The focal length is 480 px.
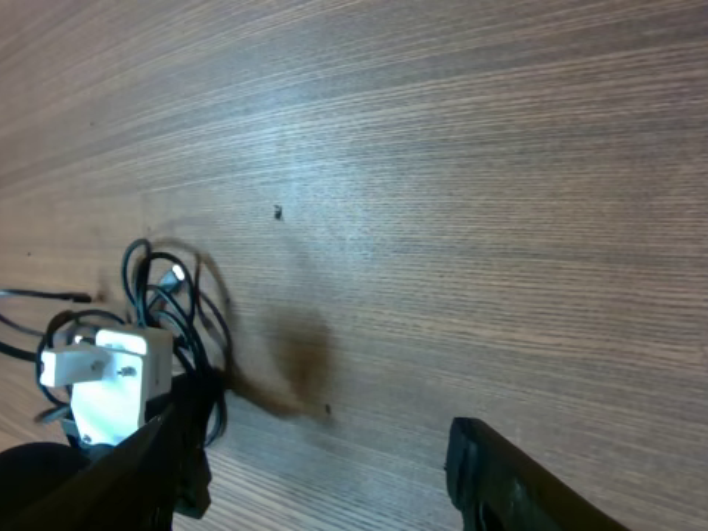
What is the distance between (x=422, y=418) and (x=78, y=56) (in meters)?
0.457

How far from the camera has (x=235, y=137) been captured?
1.171 ft

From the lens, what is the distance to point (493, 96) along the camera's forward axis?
0.858 feet

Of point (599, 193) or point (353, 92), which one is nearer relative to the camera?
point (599, 193)

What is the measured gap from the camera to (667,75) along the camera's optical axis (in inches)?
8.80

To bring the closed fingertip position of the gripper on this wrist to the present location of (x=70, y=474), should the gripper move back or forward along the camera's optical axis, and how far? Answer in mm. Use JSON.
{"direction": "forward", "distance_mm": 112}

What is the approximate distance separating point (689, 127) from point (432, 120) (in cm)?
12.1

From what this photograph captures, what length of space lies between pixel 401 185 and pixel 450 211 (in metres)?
0.034

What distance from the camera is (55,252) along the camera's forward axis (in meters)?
0.506

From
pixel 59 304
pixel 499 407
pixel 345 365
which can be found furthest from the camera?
pixel 59 304

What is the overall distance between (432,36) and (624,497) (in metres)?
0.266

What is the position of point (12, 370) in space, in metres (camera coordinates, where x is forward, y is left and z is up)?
(0.587, 0.443, -0.137)

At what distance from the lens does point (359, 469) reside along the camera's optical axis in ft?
1.081

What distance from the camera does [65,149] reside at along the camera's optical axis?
0.476m

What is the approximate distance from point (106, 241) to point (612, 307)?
428 mm

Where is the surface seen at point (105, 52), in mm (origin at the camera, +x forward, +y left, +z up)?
(428, 231, 199)

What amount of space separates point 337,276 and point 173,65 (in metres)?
0.228

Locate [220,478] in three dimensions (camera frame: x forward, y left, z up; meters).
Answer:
(0.404, 0.115, -0.184)

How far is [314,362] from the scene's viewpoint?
1.114 ft

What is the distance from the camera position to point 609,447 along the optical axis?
0.251 meters

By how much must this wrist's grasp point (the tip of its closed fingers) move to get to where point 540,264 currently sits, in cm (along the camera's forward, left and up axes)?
(16.4, -10.5, 3.5)

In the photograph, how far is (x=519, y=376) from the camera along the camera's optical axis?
0.270 meters

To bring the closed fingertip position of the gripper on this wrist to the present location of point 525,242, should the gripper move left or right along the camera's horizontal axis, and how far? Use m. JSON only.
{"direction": "right", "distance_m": 0.098}

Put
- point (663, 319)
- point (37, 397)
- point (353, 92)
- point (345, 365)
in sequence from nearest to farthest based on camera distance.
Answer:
point (663, 319) → point (353, 92) → point (345, 365) → point (37, 397)

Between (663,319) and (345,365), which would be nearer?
(663,319)

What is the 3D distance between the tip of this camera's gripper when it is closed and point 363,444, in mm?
248

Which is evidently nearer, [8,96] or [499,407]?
[499,407]
